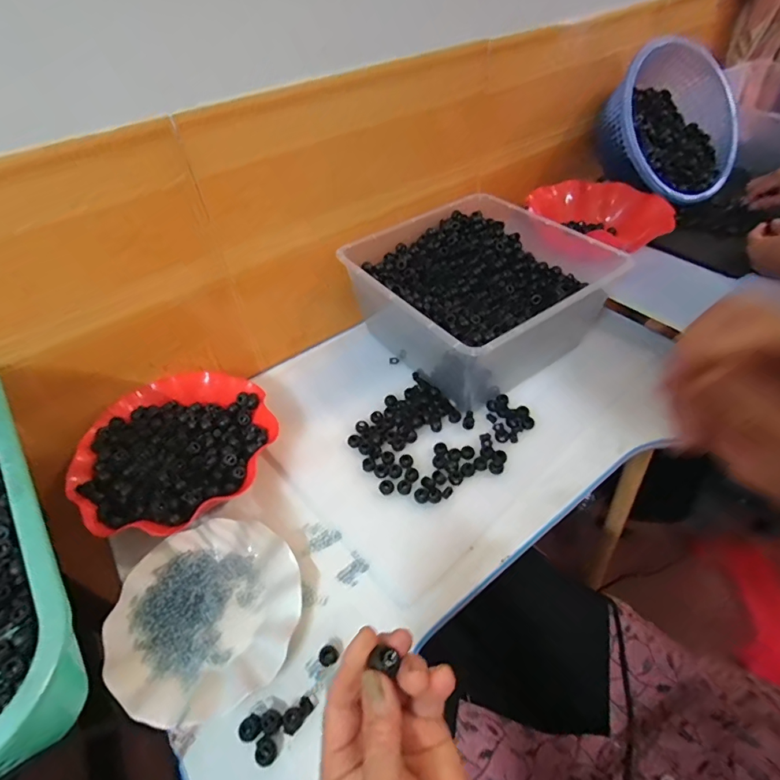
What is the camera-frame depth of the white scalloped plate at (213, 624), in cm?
44.3
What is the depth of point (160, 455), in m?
0.52
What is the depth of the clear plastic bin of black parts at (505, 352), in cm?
66.1
